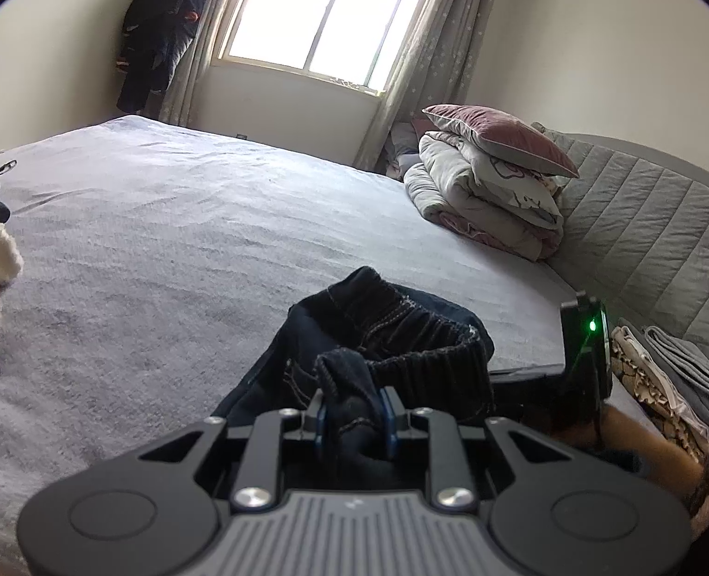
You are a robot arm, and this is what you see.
[request] Which is farther away in this picture, pixel x=513, y=104 or pixel x=586, y=217?
[reply] Pixel x=513, y=104
[request] Pick the farther one: pixel x=251, y=204 or pixel x=538, y=171.
[reply] Pixel x=538, y=171
[request] Camera-wise, pixel x=243, y=491 or pixel x=443, y=279, which is closer?
[reply] Pixel x=243, y=491
[request] Looking at this photo, what's the depth of pixel x=466, y=58?
[reply] 210.7 cm
[request] Based on this photo, what's the distance between pixel x=466, y=58 and pixel x=513, y=104?
[reply] 62.8 cm
